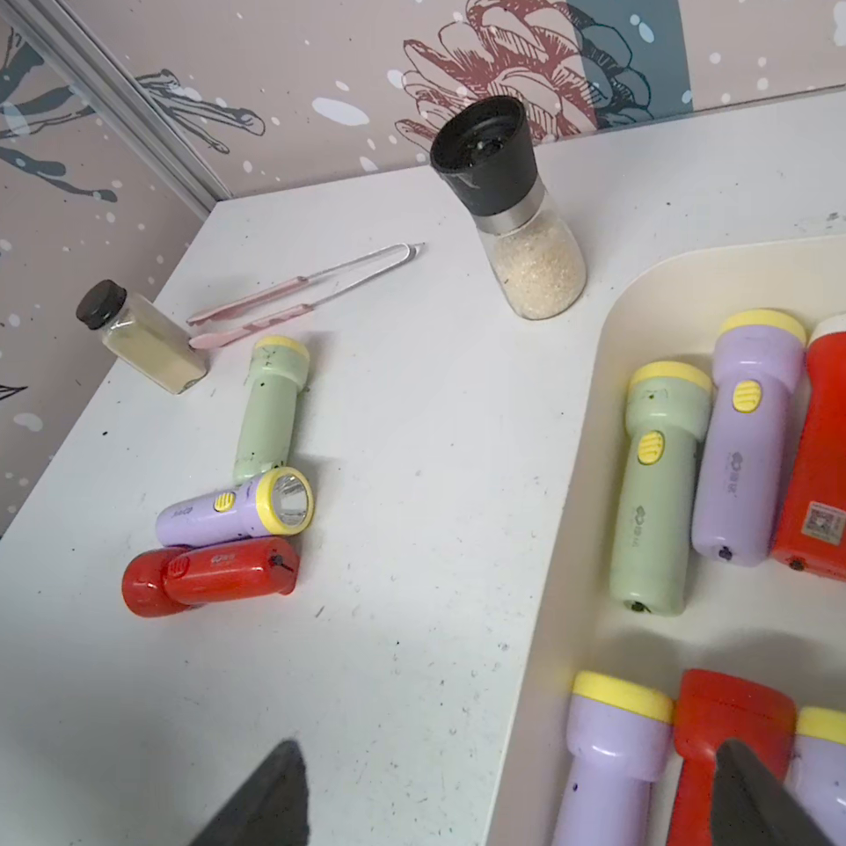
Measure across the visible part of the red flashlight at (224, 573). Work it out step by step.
Actual size ≈ 12.6 cm
Edge pixels: (121, 588), (298, 563)
Apparent size = √((298 - 121)² + (588 - 563)²) = 179 px
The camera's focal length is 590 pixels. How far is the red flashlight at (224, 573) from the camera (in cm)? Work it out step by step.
Depth = focal length × actual size / apparent size = 590 × 12.6 / 179 = 41.5 cm
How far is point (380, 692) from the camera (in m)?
0.35
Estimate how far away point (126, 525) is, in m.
0.52
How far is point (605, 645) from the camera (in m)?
0.30
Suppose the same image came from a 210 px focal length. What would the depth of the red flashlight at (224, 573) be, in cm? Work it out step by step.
Depth = focal length × actual size / apparent size = 210 × 12.6 / 179 = 14.8 cm
